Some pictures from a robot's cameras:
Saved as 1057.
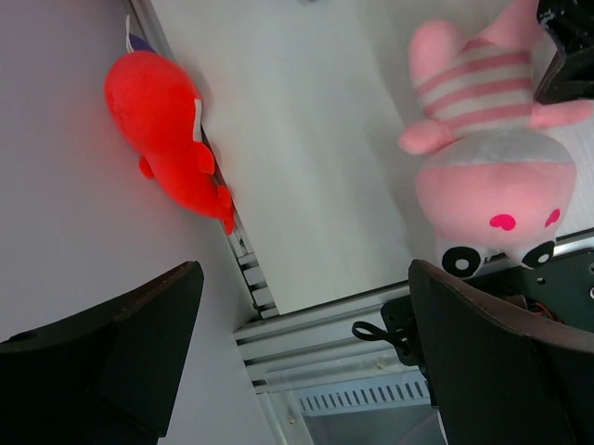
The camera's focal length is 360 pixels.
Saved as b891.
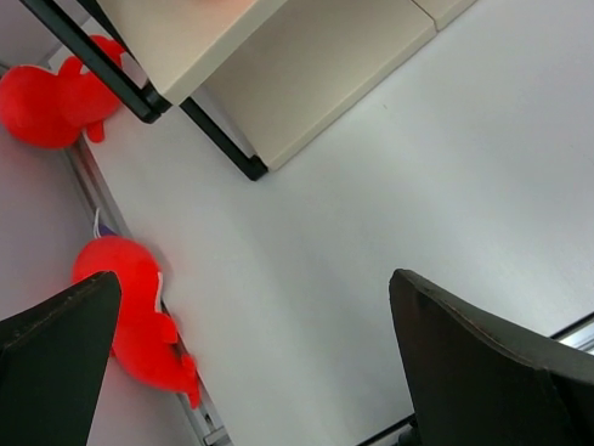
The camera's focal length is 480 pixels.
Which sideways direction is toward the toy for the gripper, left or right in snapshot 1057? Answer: right
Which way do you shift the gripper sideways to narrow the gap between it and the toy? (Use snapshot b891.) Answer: left
